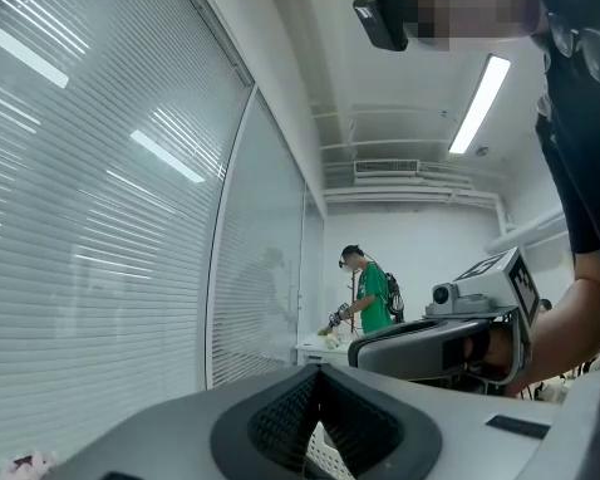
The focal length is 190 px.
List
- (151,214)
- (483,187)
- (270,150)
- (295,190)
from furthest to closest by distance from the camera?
(483,187), (295,190), (270,150), (151,214)

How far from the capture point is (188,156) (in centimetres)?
64.0

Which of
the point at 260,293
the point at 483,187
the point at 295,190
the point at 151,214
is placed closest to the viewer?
the point at 151,214

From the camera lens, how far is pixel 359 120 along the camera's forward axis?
7.434 feet

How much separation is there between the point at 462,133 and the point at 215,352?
103.07 inches

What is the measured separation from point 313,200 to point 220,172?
1569 millimetres

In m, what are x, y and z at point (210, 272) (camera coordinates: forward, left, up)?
(0.696, 0.348, -0.115)

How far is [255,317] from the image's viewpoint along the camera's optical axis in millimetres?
961

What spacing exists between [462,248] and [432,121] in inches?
75.79

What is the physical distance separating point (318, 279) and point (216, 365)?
71.37 inches

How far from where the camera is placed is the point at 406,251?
264.2cm

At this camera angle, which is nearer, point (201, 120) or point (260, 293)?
point (201, 120)

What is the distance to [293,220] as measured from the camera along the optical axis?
159.3 cm

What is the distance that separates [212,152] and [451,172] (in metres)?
3.123

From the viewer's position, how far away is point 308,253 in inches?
78.32

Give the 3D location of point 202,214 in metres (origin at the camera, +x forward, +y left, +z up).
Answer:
(0.702, 0.372, 0.106)

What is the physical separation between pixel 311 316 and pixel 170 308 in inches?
66.49

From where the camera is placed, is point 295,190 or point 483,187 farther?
point 483,187

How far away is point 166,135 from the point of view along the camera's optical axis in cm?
54.2

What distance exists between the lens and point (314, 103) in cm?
223.7

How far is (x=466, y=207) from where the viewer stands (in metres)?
2.581

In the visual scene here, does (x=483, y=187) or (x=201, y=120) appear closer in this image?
(x=201, y=120)

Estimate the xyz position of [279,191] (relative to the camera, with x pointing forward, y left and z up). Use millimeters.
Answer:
(1359, 148, 346)
